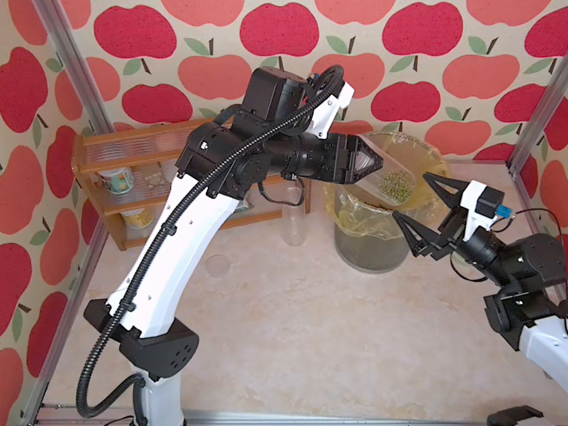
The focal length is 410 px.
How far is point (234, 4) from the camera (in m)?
0.922
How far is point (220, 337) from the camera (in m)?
0.907
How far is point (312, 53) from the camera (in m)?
1.017
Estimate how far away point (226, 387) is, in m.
0.835
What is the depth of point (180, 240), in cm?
44.2
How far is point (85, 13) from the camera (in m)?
0.926
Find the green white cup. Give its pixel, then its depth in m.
(121, 181), 0.929 m
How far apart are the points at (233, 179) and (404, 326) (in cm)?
63.7
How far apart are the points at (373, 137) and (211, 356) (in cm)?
58.8
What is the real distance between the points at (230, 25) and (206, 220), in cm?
67.4
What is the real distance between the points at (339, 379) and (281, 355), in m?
0.129
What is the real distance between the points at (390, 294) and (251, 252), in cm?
35.0
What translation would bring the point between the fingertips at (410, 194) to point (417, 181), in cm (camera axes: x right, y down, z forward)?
1.3, -2.0, 0.1
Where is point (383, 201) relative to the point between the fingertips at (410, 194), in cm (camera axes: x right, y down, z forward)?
-4.1, 1.2, 0.5
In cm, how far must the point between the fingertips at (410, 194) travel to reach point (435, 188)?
5.6
